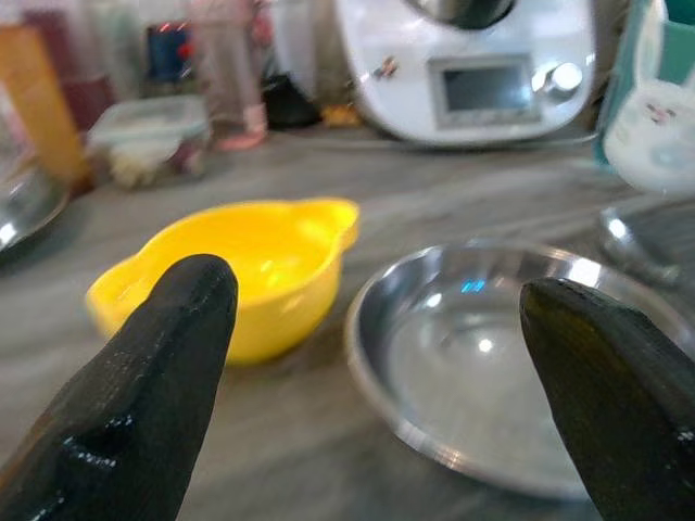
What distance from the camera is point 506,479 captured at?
0.498 ft

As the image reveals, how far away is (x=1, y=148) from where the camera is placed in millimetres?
402

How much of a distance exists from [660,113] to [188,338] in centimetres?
32.6

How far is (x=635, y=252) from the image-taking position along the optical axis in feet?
0.96

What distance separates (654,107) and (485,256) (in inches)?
5.93

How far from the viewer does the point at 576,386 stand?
8.1 centimetres

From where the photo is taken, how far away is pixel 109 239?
37.5 cm

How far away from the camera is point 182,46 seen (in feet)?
1.95

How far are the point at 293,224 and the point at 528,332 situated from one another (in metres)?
0.20

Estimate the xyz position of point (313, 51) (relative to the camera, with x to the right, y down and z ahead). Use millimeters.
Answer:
(-54, -298, 629)

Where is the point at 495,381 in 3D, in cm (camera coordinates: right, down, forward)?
(7.3, 6.2, 22.4)

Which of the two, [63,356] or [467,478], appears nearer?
[467,478]

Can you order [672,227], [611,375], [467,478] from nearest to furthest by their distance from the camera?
[611,375], [467,478], [672,227]

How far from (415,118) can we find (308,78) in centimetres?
22.7

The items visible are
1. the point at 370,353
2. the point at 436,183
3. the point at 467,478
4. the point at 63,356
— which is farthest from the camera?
the point at 436,183

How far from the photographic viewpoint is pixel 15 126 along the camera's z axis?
409 mm

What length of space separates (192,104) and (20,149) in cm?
17.7

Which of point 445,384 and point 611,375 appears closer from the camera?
point 611,375

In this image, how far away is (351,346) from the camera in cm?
20.8

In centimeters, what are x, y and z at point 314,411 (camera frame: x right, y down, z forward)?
(-1.8, 7.4, 21.4)

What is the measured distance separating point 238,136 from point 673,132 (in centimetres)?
46.4

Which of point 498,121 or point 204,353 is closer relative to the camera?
point 204,353

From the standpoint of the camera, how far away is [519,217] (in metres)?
0.38
